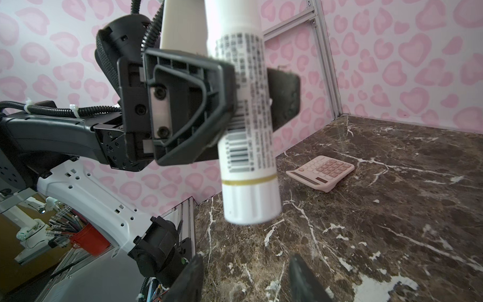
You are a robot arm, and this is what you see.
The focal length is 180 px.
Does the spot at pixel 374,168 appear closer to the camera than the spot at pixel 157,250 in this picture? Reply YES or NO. NO
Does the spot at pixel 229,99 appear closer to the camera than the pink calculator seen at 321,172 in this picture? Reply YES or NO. YES
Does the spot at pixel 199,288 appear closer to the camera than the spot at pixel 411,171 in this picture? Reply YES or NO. YES
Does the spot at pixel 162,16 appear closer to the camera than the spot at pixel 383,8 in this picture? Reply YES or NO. YES
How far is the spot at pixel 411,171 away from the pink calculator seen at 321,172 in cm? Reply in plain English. It comes to 18.7cm.
